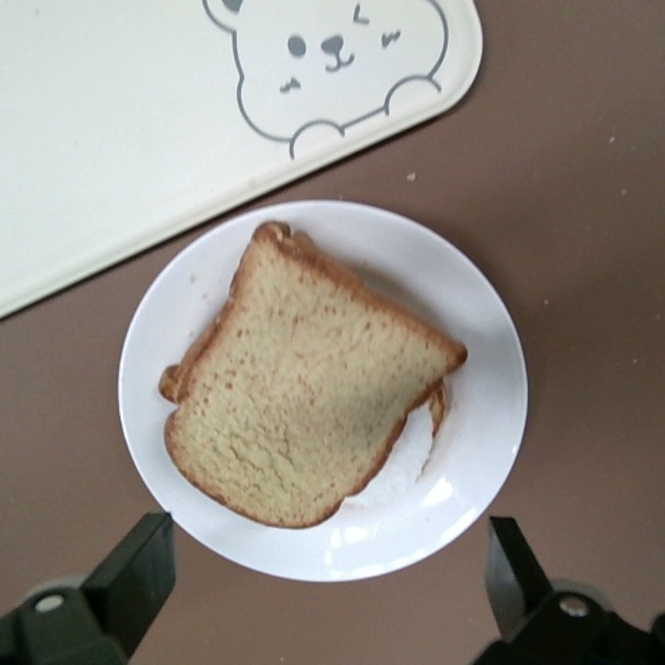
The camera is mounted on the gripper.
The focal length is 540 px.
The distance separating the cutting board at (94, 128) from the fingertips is 249 mm.
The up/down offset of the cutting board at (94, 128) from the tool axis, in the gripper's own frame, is 155 mm up.
